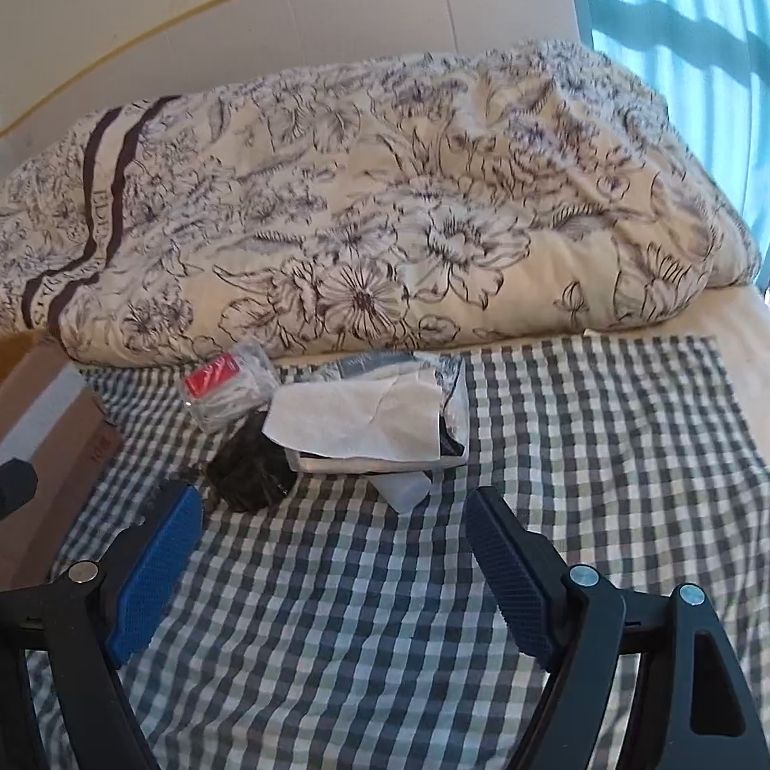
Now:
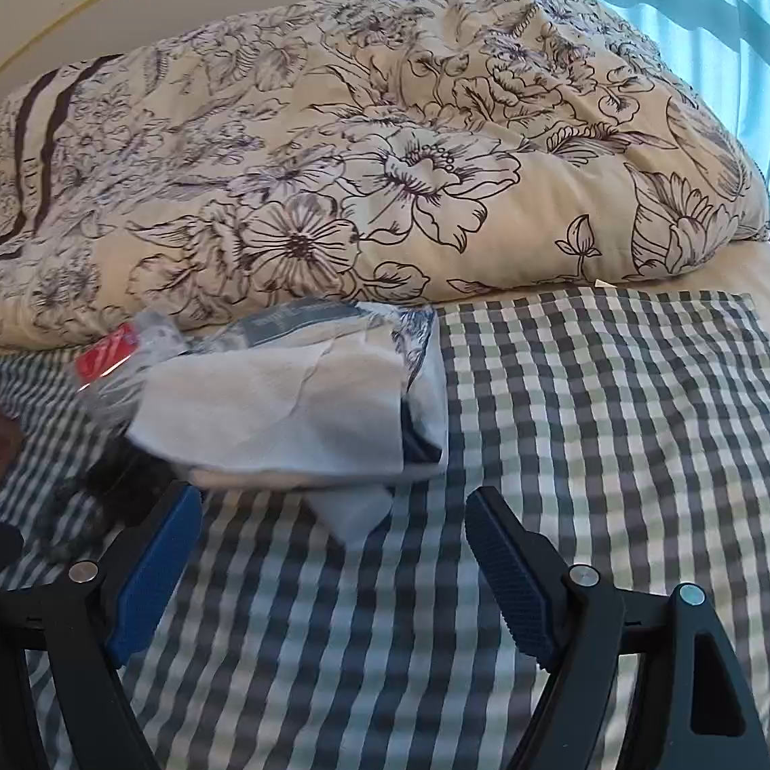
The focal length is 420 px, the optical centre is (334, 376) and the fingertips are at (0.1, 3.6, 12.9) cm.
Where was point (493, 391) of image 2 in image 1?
[502, 412]
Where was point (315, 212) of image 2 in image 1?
[375, 273]
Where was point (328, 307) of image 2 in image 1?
[395, 355]
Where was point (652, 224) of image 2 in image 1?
[630, 286]
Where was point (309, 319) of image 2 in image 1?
[382, 362]
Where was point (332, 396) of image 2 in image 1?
[396, 411]
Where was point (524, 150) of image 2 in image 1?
[534, 228]
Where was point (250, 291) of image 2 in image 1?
[323, 332]
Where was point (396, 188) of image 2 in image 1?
[437, 258]
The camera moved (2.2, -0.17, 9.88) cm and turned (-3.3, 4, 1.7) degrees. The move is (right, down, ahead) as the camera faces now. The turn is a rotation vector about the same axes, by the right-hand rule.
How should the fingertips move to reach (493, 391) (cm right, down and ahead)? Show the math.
Same point in image 1: (502, 412)
Lens distortion: too large to triangulate
Depth by eye ≈ 21.9 cm
Right of the camera ≈ 8.7 cm
Down from the camera ≈ 0.8 cm
Offset = (right, down, depth) − fingertips = (8.7, 0.8, 21.9) − (0.1, 3.6, 12.9) = (8.6, -2.8, 9.0) cm
Between the fingers? no
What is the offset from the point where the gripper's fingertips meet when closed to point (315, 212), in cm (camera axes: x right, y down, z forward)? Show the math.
Same point in image 1: (375, 273)
Lens distortion: too large to triangulate
Depth by eye ≈ 28.6 cm
Right of the camera ≈ -1.4 cm
Down from the camera ≈ -11.9 cm
Offset = (right, down, depth) − fingertips = (-1.4, -11.9, 28.6) − (0.1, 3.6, 12.9) = (-1.5, -15.5, 15.7) cm
Between the fingers? no
